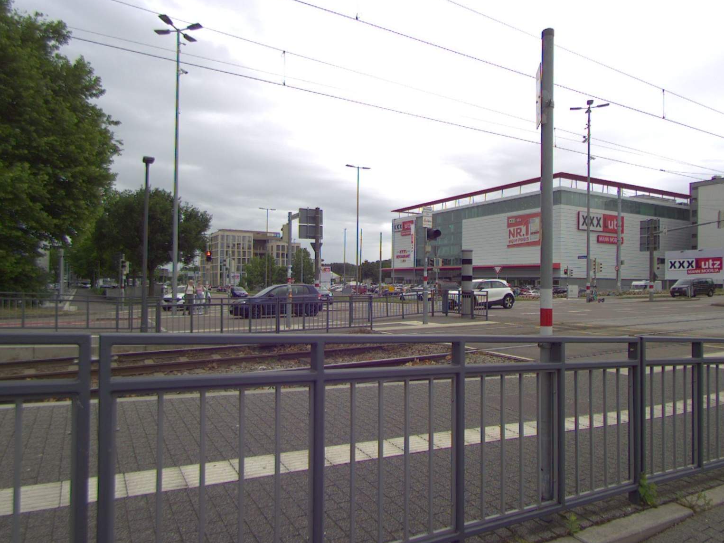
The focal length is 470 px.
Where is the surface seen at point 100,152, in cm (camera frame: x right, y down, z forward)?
(-1507, -661, 2668)

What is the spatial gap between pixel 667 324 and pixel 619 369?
8949 mm

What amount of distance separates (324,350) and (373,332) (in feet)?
8.27

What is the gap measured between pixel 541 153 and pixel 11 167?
27197 mm

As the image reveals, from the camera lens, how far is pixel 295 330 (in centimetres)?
1221

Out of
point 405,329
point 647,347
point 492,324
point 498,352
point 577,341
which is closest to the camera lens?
point 498,352

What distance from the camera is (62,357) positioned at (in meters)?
8.53

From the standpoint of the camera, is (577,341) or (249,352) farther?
(577,341)

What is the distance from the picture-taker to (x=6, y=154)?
24287 mm

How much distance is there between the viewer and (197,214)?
4728 cm

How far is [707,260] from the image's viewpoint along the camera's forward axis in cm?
6863

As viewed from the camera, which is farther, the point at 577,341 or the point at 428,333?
the point at 428,333

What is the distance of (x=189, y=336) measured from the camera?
10917 mm

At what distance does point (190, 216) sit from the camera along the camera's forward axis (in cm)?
4606

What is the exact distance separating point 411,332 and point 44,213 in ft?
73.0

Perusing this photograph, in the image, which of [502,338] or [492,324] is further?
[492,324]

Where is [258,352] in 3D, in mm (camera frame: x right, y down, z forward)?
(-1982, 1497, 8937)

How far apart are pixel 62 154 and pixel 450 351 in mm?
25768

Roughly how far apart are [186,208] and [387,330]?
38814 millimetres

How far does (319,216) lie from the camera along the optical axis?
30.4 meters

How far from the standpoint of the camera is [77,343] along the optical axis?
935cm

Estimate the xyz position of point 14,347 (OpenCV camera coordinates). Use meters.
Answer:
(-6.65, 1.39, 8.81)

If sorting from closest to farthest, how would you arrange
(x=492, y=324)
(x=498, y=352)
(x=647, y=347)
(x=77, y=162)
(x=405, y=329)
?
(x=498, y=352) < (x=647, y=347) < (x=405, y=329) < (x=492, y=324) < (x=77, y=162)
